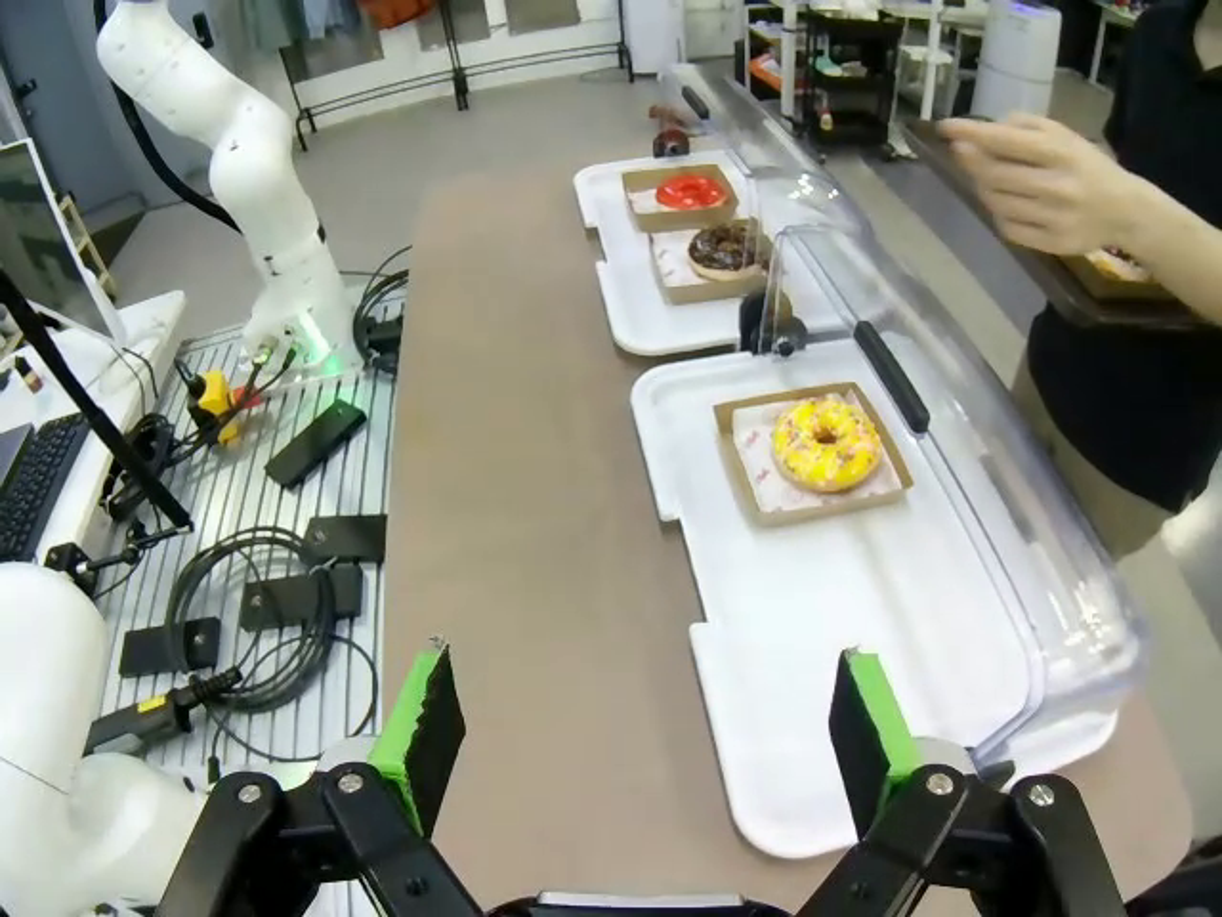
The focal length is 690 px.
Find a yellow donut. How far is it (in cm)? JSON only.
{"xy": [825, 440], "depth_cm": 59.8}
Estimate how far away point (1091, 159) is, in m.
0.29
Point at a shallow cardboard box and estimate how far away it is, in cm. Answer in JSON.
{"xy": [783, 516], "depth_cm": 55.6}
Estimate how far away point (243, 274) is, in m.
2.69
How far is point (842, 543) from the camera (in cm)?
54.1
